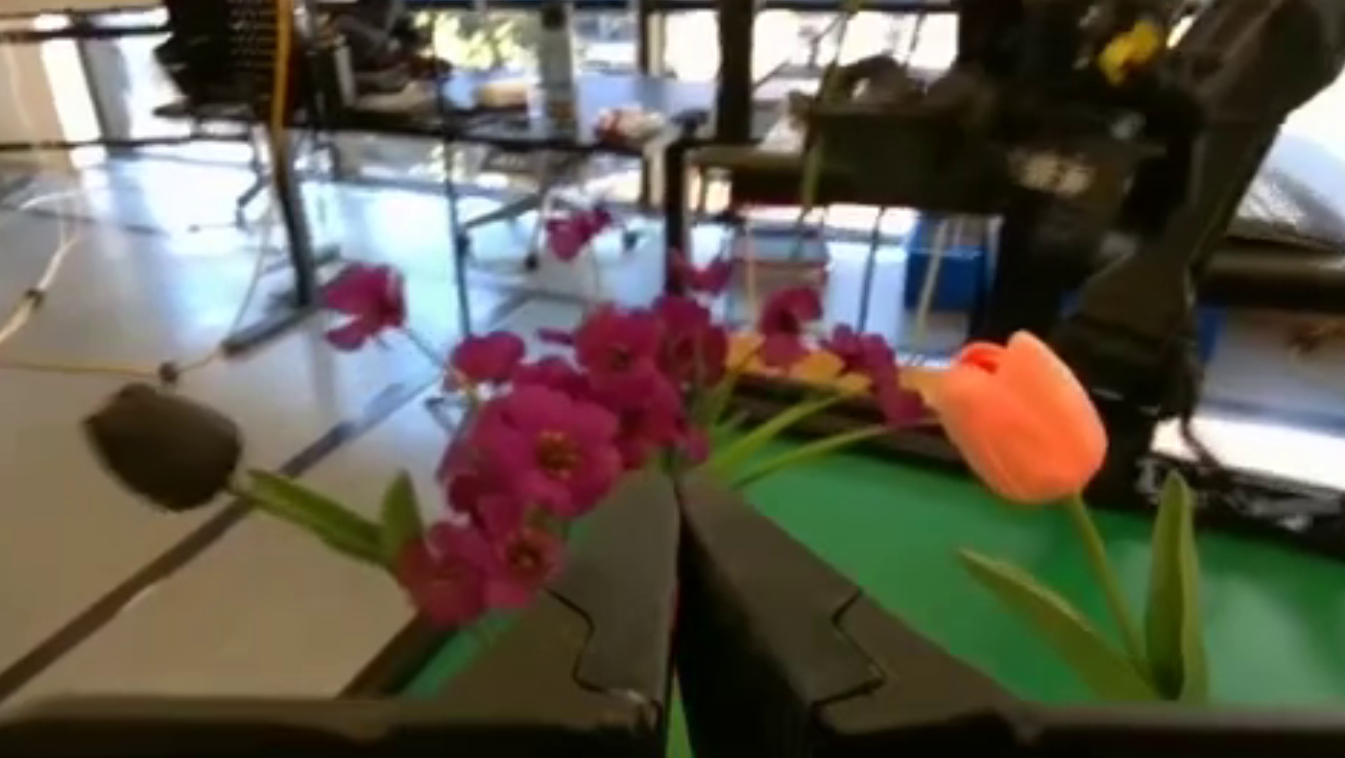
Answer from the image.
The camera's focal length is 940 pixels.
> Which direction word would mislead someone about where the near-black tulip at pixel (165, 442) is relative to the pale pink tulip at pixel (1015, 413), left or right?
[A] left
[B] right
[B]
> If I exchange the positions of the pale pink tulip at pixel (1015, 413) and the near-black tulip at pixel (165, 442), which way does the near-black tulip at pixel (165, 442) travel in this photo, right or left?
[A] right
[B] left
[A]
